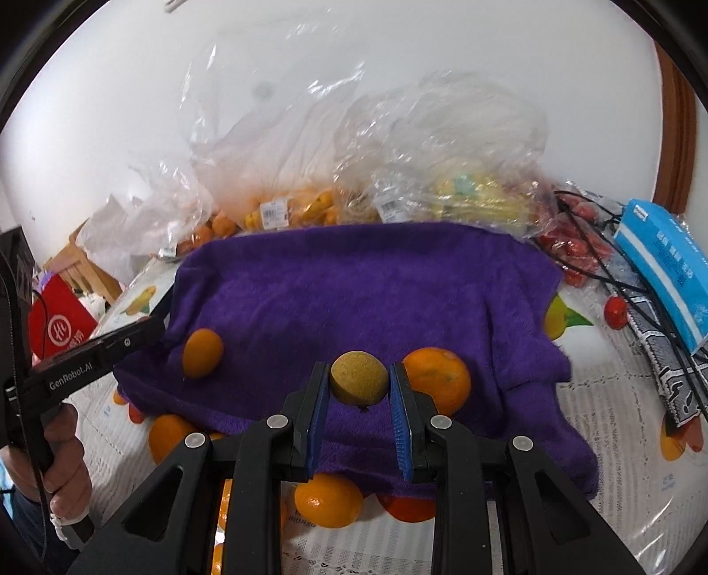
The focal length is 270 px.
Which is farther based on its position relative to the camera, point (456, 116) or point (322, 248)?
point (322, 248)

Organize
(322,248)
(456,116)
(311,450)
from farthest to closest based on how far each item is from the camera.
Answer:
(322,248) > (456,116) > (311,450)

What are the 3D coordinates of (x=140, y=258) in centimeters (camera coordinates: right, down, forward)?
(-48.4, -9.5, 45.9)

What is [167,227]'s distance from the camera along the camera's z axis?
269mm

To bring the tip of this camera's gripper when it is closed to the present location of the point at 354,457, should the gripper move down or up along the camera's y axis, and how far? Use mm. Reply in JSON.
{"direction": "down", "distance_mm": 33}

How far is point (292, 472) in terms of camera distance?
0.208 ft

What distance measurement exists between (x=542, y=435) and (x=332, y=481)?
101mm

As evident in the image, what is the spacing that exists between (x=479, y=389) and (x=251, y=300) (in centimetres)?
21.5

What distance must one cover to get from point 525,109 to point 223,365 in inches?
11.21

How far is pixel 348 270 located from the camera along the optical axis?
261 millimetres

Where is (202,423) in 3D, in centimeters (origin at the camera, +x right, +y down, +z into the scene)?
(-9.4, 7.3, 13.2)

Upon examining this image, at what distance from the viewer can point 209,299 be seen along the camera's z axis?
0.268 m

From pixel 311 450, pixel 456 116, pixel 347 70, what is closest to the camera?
pixel 311 450

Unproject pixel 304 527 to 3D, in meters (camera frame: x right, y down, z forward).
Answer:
(-0.030, 0.125, 0.111)

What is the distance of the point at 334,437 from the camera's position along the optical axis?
0.478ft

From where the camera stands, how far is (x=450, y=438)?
0.068m

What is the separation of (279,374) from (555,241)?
0.873 feet

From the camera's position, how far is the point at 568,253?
195 mm

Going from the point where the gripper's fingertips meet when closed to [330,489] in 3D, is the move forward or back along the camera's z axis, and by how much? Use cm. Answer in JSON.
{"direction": "back", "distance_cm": 2.4}

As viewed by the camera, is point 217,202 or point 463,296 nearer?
point 463,296

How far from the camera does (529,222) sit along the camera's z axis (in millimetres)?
184

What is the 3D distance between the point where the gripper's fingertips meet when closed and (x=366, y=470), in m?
0.046

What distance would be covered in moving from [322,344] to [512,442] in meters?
0.155

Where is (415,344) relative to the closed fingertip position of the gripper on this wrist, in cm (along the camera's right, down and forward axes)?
(3.8, -0.7, 5.6)

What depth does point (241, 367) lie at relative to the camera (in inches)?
7.70

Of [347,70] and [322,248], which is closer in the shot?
[347,70]

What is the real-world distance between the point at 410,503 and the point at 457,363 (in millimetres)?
81
